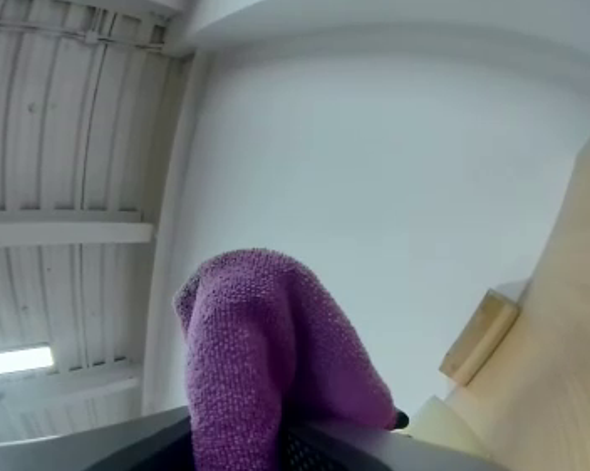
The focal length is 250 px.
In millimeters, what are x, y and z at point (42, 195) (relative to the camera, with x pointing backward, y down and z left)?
(-1172, -341, 1591)

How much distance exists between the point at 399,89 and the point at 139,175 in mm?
1687

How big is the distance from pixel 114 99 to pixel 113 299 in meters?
1.574

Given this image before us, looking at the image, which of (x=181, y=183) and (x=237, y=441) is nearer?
(x=237, y=441)

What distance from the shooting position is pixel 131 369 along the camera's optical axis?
1970 millimetres

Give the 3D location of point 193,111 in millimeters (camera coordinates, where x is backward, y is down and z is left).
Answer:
(-1436, -779, 586)

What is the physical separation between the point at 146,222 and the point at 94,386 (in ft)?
5.442

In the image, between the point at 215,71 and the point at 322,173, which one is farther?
the point at 215,71

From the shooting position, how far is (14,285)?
1.115 meters

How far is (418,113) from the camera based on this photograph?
73.1cm

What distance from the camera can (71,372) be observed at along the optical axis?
1.584m

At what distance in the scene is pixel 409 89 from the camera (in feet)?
2.432

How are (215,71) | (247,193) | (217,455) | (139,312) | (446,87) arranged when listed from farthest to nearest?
(139,312) > (215,71) > (247,193) > (446,87) > (217,455)

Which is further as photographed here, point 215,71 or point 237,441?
point 215,71

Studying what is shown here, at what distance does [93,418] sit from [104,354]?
110.4 centimetres

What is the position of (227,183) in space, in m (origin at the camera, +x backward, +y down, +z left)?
(-1.274, -0.272, 0.339)

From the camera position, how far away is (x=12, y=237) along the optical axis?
3.006 feet

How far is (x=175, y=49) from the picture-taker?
136.1cm

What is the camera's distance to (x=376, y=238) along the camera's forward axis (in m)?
0.814

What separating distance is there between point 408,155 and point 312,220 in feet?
1.282

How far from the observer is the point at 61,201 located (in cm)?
127.8

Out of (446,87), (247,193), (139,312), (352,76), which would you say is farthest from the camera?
(139,312)

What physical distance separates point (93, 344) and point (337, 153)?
248.3 centimetres
